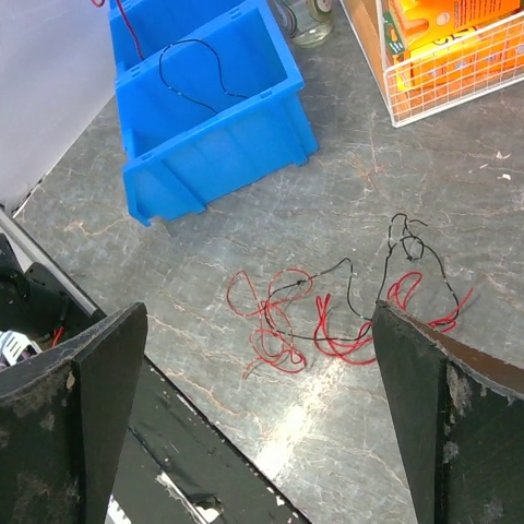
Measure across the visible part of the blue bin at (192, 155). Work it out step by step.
True span: about 17.8 cm
Opposite edges: (171, 48), (236, 189)
Span in pixels = sqrt((236 - 171)^2 + (189 - 48)^2) = 155 px
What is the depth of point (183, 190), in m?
0.484
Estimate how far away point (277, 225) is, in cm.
47.2
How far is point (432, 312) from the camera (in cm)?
37.1
